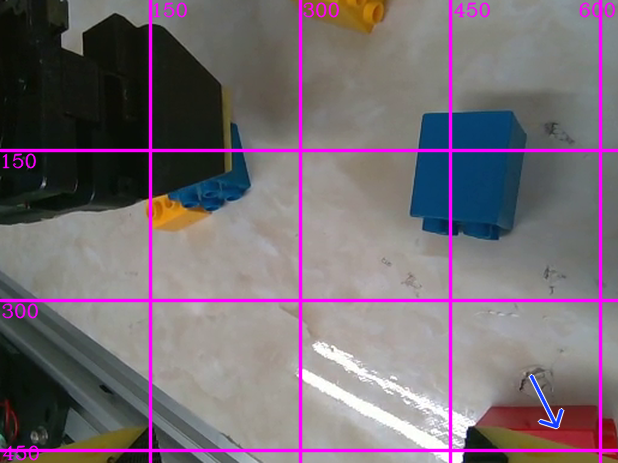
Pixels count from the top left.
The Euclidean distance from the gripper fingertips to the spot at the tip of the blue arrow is 10 cm.
